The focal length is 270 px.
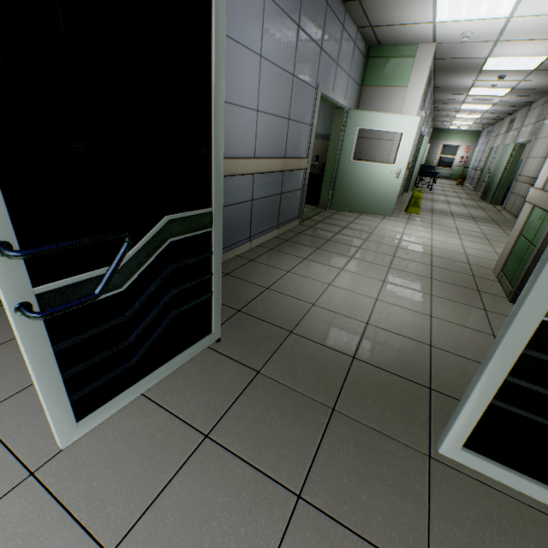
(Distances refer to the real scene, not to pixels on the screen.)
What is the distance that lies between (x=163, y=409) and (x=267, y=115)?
3.18 m

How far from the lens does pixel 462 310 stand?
108 inches

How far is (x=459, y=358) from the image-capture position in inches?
81.8

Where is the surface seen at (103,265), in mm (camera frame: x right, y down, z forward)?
(-708, -34, 1136)

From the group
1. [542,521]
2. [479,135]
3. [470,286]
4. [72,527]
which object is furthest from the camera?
[479,135]

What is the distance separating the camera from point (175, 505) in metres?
1.09

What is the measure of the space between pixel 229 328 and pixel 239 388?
0.58m

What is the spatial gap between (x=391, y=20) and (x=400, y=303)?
482 centimetres

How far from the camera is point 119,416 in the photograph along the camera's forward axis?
4.60 ft

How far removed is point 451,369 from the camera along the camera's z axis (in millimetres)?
1959

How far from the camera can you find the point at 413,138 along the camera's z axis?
18.6ft

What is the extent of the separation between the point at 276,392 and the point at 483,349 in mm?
1762

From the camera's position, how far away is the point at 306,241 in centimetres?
425

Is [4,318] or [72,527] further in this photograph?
[4,318]

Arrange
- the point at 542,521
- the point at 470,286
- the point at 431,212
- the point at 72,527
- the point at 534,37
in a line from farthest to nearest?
the point at 431,212, the point at 534,37, the point at 470,286, the point at 542,521, the point at 72,527

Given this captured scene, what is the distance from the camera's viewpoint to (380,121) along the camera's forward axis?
5570 mm

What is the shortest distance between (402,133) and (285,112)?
3371 mm

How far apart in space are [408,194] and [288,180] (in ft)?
26.6

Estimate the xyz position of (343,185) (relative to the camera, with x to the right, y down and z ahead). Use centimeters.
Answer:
(156, -199, 614)

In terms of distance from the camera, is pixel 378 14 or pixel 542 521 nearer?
pixel 542 521

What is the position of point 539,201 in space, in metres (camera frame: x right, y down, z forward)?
(2.89, -0.79, 2.98)

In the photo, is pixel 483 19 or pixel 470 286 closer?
pixel 470 286

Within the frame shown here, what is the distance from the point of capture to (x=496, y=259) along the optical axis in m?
4.36
